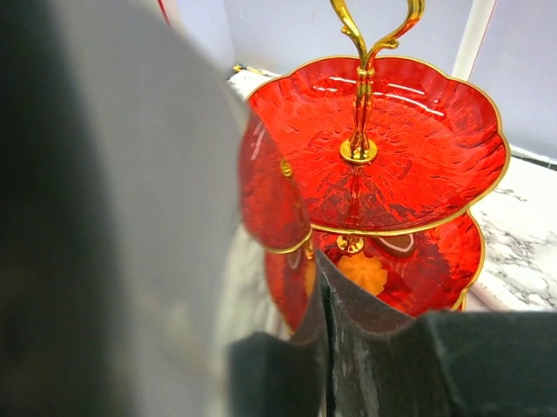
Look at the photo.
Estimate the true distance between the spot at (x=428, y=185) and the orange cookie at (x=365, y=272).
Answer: It's about 11.0 cm.
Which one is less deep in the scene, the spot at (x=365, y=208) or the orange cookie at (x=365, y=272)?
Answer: Pretty sure it's the spot at (x=365, y=208).
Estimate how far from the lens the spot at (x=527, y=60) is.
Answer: It's 43.4 cm away.
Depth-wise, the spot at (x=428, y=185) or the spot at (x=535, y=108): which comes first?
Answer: Should be the spot at (x=428, y=185).
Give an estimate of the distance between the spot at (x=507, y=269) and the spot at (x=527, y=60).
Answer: Estimated: 27.2 cm.
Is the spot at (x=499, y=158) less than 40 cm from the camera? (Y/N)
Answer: Y
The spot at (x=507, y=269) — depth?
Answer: It's roughly 39.1 cm from the lens.
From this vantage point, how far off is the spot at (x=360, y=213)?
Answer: It's about 17.8 cm away.
